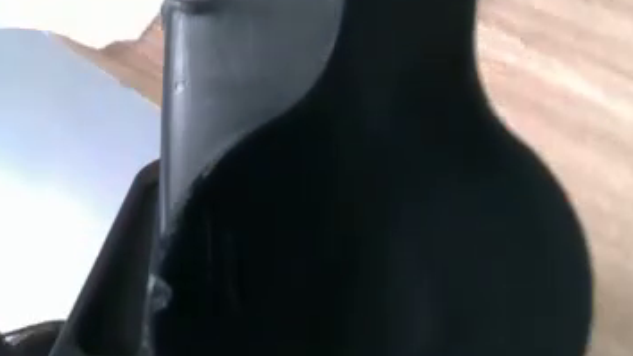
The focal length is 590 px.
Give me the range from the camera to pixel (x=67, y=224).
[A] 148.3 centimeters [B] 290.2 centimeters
[A]
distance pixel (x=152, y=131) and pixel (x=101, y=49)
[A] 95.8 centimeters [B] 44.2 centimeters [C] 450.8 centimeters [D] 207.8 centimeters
[A]
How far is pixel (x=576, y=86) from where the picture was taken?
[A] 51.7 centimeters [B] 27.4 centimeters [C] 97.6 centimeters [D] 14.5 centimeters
[B]
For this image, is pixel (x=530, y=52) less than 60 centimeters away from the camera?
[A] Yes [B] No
[A]
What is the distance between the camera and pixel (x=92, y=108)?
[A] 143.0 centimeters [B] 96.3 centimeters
[A]
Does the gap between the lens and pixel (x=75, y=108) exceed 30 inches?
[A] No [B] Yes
[B]
